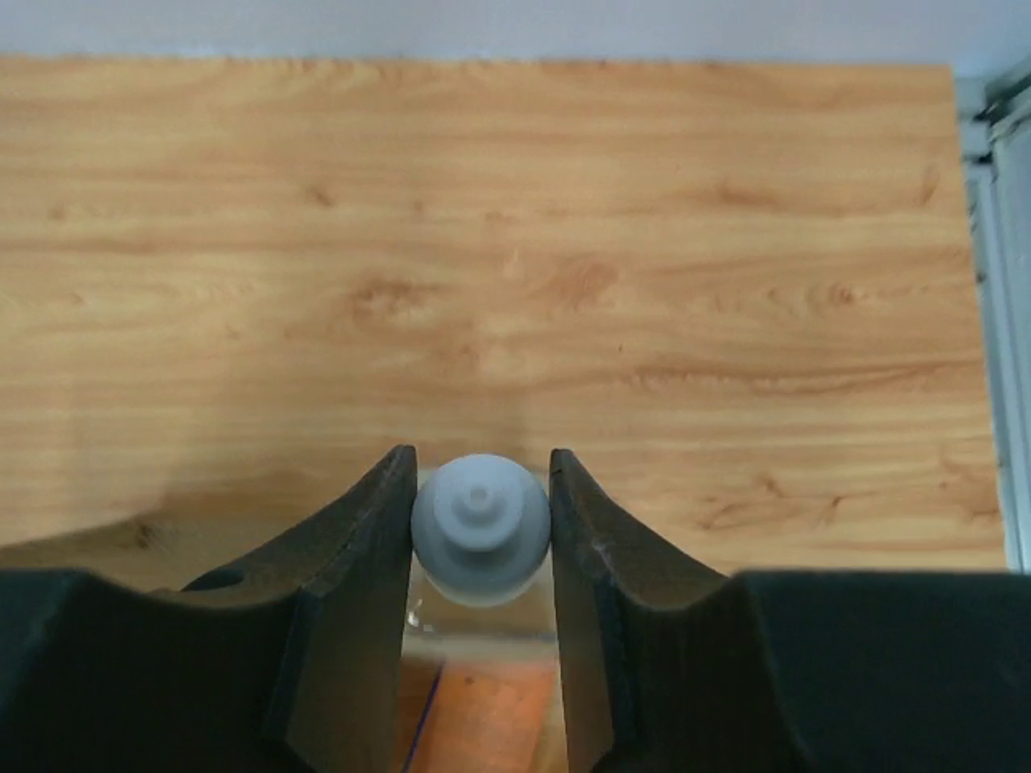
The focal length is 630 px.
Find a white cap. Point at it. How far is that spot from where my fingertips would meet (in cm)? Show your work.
Where the fingertips would meet: pixel (483, 465), depth ≈ 14.9 cm
White cap: pixel (480, 516), depth ≈ 12.4 cm
Ahead = object depth - fingertip depth = 12.4 - 14.9 = -2.5 cm
Right of the fingertips ≈ 0.0 cm
Down from the fingertips ≈ 0.7 cm
Straight-line distance = √(ahead² + right² + down²) = √((-2.5)² + 0.0² + 0.7²) = 2.6 cm
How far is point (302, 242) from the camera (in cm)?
36.1
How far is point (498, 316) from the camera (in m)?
0.363
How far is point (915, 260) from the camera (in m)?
0.381
